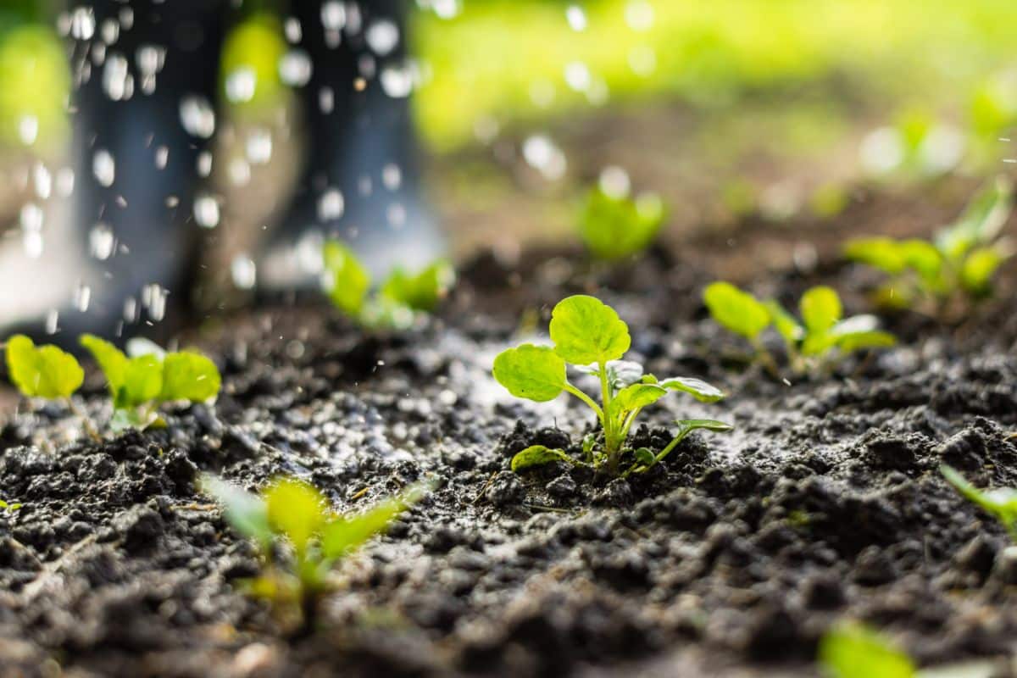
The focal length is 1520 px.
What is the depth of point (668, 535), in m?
0.558
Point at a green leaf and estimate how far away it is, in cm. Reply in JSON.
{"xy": [366, 523], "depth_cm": 50.0}
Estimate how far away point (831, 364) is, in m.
0.782
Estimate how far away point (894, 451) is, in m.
0.611
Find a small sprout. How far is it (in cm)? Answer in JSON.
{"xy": [614, 374], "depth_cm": 62.3}
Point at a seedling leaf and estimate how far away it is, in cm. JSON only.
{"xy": [588, 330], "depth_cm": 60.1}
